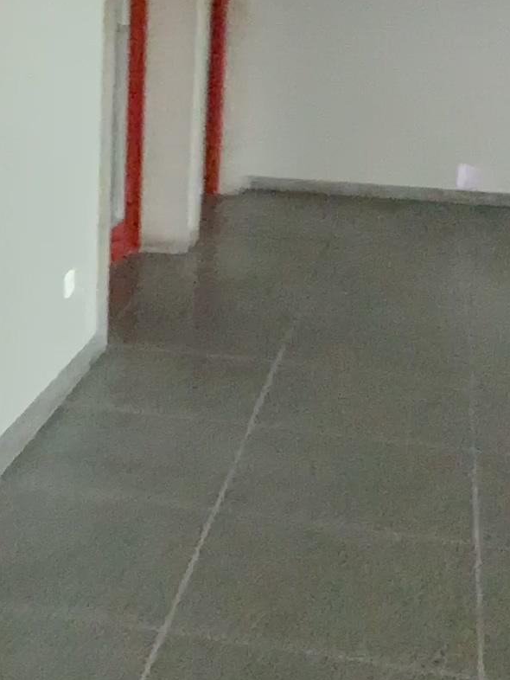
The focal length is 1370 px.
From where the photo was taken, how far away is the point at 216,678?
289cm

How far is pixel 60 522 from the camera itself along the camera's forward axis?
3570 millimetres

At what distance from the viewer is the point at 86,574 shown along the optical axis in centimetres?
330

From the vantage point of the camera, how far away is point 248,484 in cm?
390

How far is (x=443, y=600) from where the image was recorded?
330 cm
